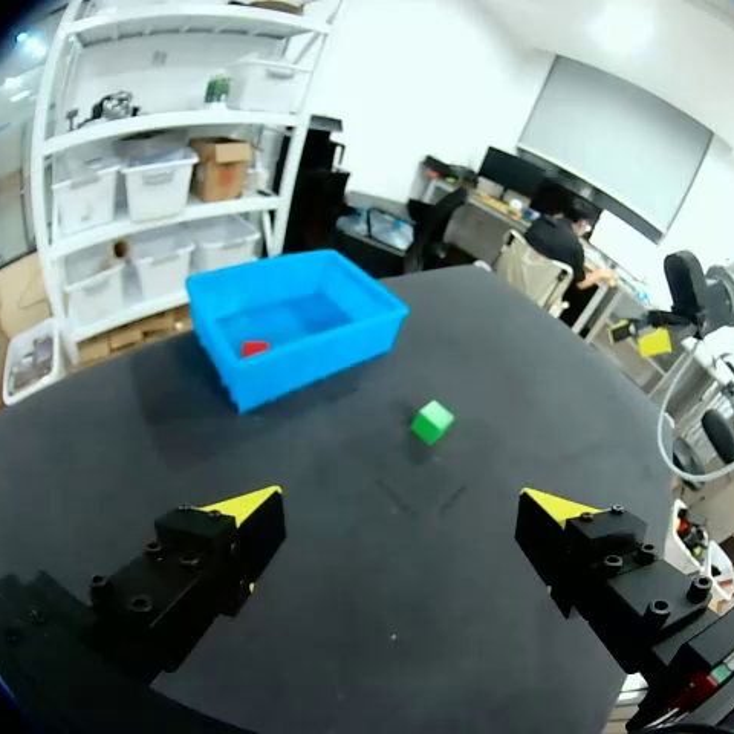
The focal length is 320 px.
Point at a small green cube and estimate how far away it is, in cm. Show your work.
Pixel: (433, 421)
Edges: (419, 435), (445, 409)
Span in the image = sqrt((445 - 419)^2 + (435 - 409)^2) = 37 px
Real span ≈ 3.9 cm
Depth = focal length * real span / span in the image = 320 * 3.9 / 37 = 33.7 cm
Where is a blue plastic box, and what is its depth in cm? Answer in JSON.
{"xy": [323, 317], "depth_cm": 44.1}
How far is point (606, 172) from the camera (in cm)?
218.0
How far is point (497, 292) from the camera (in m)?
0.74
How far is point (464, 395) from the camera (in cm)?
42.3
